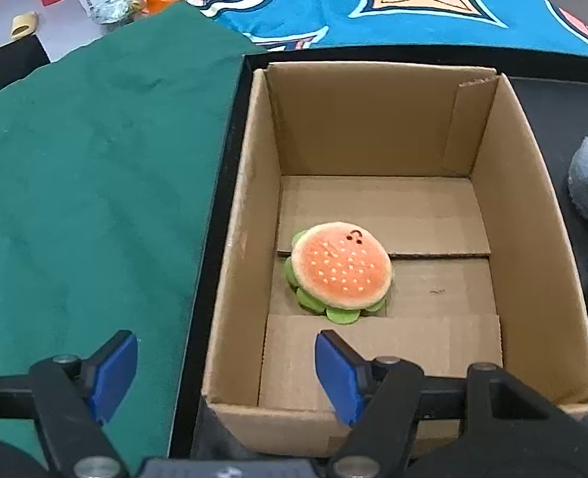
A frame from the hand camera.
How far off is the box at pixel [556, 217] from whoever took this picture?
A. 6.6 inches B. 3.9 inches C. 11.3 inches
A
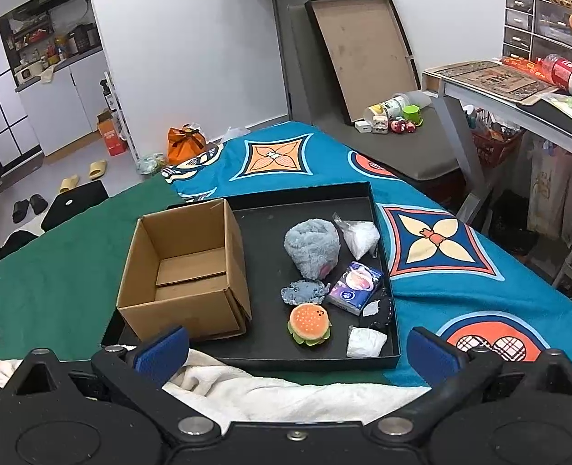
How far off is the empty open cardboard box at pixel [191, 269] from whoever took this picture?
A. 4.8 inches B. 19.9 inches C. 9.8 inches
B
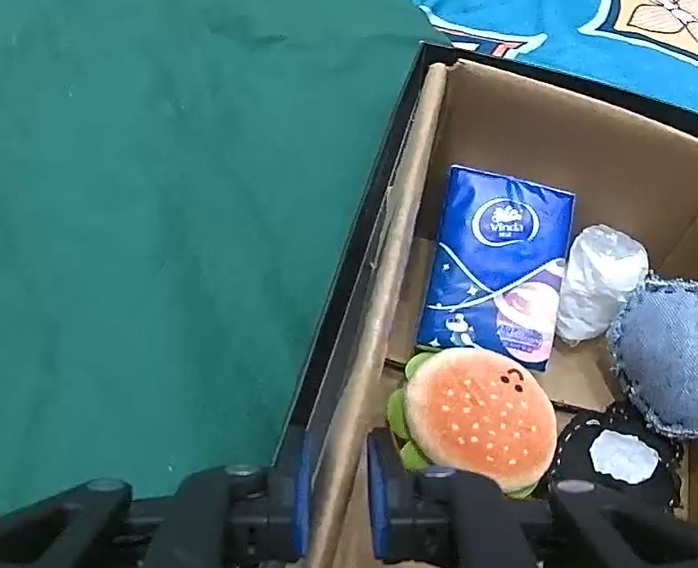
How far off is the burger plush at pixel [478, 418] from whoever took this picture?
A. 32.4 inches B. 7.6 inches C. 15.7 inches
B
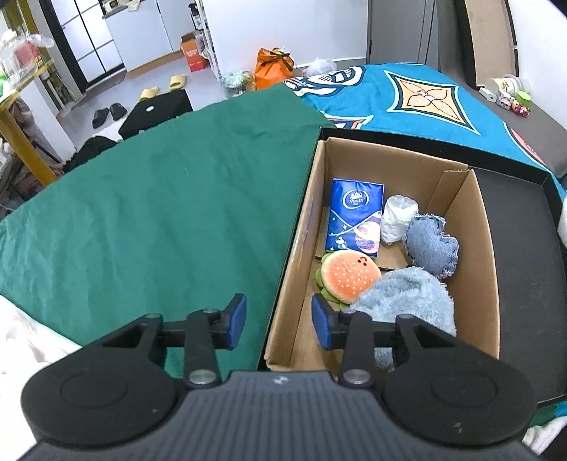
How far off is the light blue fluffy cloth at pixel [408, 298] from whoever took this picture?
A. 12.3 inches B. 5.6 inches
B
